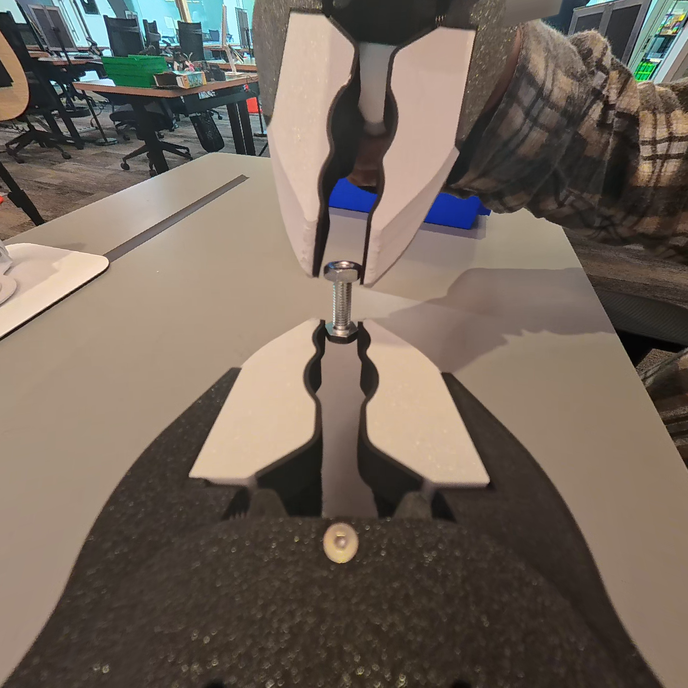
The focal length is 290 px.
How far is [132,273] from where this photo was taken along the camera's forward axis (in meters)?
0.347

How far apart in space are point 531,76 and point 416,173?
0.127 meters

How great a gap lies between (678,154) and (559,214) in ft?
0.233

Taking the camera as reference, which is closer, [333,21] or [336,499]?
[333,21]

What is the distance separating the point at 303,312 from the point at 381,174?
0.690ft

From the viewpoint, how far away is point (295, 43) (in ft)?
0.341

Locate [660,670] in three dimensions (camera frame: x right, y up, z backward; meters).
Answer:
(0.146, -0.150, -0.133)

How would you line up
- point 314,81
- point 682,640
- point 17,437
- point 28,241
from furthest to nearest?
point 28,241 → point 17,437 → point 682,640 → point 314,81

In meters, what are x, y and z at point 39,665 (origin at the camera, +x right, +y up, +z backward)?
(-0.042, -0.044, -0.040)

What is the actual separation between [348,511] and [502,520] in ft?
0.458

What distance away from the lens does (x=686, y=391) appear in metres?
0.248

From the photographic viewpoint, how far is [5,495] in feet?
0.585

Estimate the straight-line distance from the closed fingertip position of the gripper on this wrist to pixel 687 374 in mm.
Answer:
319

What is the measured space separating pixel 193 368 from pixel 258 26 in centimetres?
22.2

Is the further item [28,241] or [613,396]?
[28,241]

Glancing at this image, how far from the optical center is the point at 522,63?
0.152m

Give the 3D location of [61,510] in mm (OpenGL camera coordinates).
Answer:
(-169, -100, -173)

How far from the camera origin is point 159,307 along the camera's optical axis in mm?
304

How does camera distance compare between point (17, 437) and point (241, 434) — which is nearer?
point (241, 434)

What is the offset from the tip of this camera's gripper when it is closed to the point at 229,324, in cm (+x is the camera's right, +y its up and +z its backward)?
(-11.3, 0.9, -14.5)

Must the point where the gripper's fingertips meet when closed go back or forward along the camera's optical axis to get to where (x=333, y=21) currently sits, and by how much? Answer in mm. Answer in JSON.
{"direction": "back", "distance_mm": 40}

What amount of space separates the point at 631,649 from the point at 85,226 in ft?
2.013

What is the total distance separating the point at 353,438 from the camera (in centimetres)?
20.8

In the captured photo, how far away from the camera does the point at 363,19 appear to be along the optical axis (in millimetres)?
109

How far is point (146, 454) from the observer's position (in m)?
0.067

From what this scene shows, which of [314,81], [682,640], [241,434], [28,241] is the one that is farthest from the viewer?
[28,241]

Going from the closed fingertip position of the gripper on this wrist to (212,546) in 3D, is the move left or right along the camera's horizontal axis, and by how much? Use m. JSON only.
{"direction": "left", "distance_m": 0.021}
